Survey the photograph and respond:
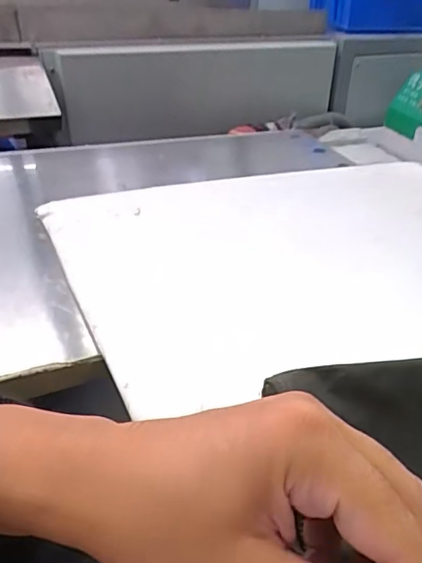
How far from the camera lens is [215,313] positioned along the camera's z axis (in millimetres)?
858

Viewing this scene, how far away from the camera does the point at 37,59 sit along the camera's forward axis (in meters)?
1.088

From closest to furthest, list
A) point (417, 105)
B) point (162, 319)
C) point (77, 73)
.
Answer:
point (162, 319) → point (77, 73) → point (417, 105)

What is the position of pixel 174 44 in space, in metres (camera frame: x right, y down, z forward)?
(-0.075, -0.498, 1.192)

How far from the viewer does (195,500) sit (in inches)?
6.41

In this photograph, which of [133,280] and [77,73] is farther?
[77,73]

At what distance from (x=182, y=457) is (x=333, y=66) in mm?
1405

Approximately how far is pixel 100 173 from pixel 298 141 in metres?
0.363

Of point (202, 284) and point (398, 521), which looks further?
point (202, 284)

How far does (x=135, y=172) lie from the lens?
2.981 feet

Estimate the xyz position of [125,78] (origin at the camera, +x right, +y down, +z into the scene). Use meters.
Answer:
(-0.170, -0.405, 1.133)

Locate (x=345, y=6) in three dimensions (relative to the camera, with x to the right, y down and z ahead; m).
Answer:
(0.399, -0.802, 1.614)

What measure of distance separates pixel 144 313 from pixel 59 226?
17.0 cm

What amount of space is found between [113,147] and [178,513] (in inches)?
31.27

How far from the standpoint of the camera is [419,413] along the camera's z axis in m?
0.285

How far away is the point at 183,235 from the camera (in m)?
0.772

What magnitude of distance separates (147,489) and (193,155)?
0.801 metres

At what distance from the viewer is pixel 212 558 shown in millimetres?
157

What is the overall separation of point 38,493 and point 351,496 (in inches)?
4.20

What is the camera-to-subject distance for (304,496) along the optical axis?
0.532 feet

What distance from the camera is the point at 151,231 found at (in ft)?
2.195

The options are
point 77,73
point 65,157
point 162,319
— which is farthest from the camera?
point 77,73
